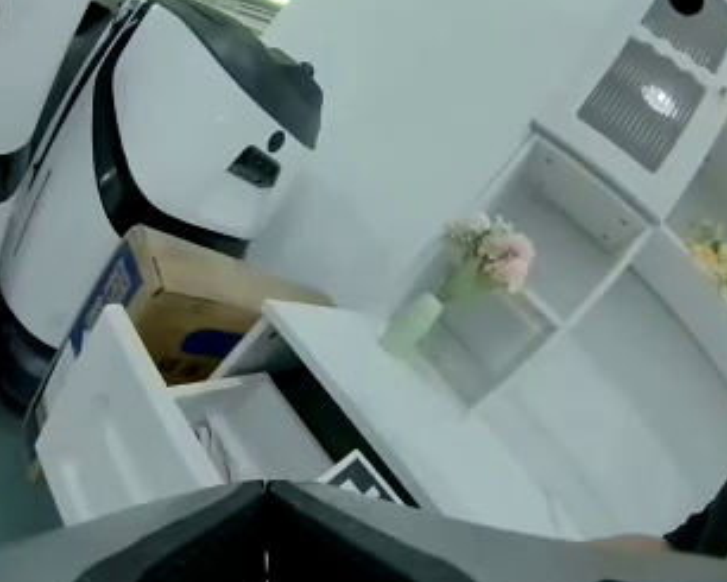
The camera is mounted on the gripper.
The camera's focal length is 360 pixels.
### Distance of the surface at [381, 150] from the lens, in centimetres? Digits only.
112.4

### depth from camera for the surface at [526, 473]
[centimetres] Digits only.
89.6

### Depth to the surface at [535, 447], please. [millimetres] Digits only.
906

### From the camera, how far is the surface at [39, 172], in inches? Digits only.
21.9

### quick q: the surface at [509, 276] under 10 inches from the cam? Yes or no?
No.

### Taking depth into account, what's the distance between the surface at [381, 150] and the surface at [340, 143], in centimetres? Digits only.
14.7

